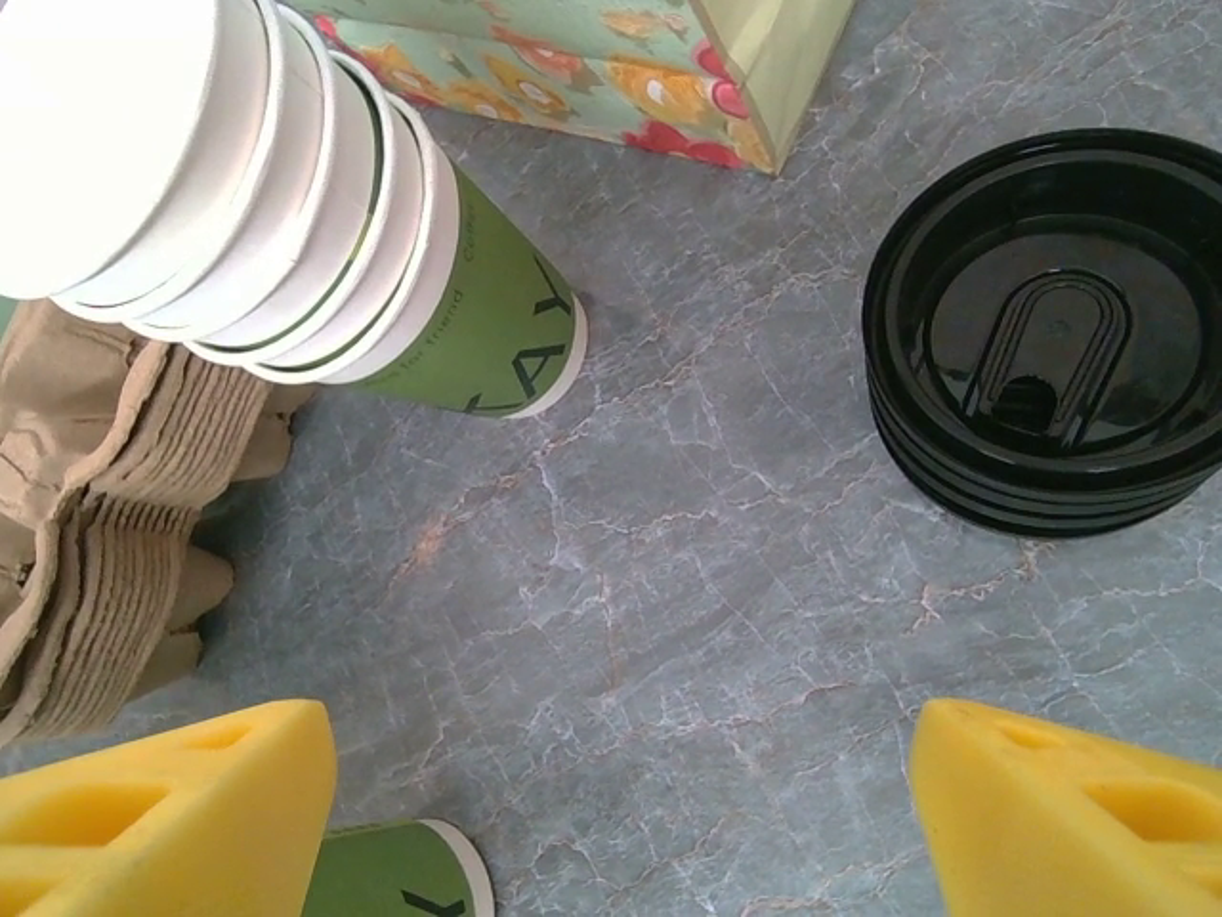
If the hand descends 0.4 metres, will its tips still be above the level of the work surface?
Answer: No
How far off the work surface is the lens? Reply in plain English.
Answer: The lens's height over the work surface is 0.246 metres.
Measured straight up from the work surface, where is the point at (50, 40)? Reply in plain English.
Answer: Measured up from the work surface, the point at (50, 40) is at 0.174 metres.
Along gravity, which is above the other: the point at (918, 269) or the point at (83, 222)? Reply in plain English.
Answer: Of the point at (918, 269) and the point at (83, 222), the point at (83, 222) is higher.
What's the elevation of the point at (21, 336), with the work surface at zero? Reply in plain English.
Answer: Measured up from the work surface, the point at (21, 336) is at 0.091 metres.
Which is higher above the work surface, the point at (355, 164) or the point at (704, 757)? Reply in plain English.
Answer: Of the point at (355, 164) and the point at (704, 757), the point at (355, 164) is higher.
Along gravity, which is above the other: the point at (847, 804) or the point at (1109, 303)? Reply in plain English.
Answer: Of the point at (847, 804) and the point at (1109, 303), the point at (1109, 303) is higher.
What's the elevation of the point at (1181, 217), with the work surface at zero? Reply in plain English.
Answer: Relative to the work surface, the height of the point at (1181, 217) is 0.048 metres.
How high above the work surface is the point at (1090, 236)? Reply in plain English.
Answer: Measured up from the work surface, the point at (1090, 236) is at 0.041 metres.
